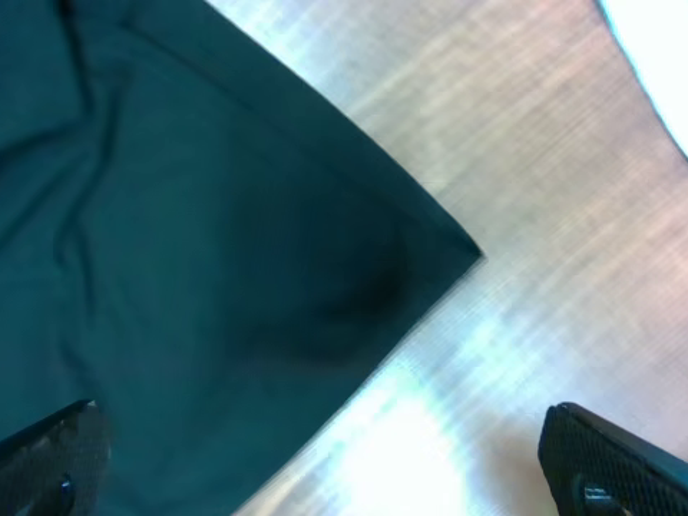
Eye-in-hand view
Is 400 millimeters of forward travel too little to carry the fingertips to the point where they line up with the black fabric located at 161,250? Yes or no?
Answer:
No.
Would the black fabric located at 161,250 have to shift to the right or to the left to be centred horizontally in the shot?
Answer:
Right.
